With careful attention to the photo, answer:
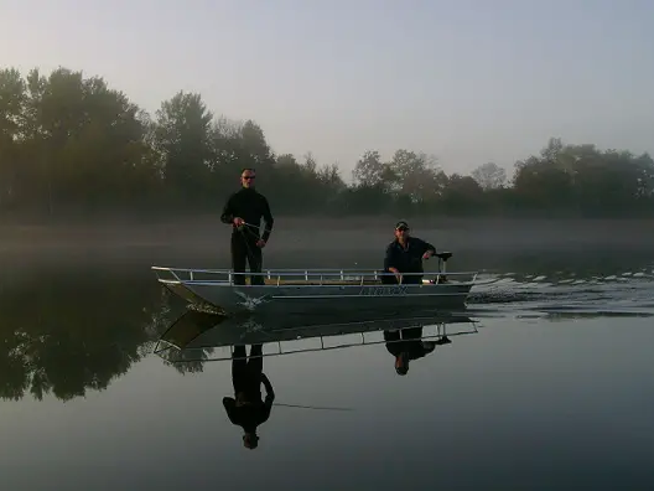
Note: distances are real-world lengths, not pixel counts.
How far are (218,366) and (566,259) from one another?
31317mm

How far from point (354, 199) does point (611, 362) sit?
66771mm

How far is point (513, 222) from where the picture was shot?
262ft

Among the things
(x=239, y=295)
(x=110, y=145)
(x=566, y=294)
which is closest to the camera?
(x=239, y=295)

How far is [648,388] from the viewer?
8.51m

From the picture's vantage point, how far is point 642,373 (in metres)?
9.34

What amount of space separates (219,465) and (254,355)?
4.75m

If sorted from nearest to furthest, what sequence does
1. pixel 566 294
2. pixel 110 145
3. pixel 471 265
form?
pixel 566 294
pixel 471 265
pixel 110 145

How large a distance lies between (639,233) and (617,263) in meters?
50.6

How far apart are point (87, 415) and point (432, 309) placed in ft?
33.8

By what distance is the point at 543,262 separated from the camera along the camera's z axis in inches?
1377

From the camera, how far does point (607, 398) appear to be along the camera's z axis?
8030 mm

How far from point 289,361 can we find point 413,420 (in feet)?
11.1

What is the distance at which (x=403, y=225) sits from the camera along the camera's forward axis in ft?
51.5

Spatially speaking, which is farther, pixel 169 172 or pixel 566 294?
pixel 169 172

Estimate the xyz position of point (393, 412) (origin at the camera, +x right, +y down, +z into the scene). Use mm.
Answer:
(721, 1819, 7434)

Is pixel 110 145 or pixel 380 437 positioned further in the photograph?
pixel 110 145

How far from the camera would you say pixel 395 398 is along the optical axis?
799 centimetres

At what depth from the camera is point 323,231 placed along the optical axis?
69991 millimetres

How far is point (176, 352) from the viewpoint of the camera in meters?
10.9

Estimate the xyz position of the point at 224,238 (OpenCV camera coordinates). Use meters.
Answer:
(-9.49, -0.63, 62.49)

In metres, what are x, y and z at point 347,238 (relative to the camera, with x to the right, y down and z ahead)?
(2.05, -0.69, 68.72)

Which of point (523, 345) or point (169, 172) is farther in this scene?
point (169, 172)
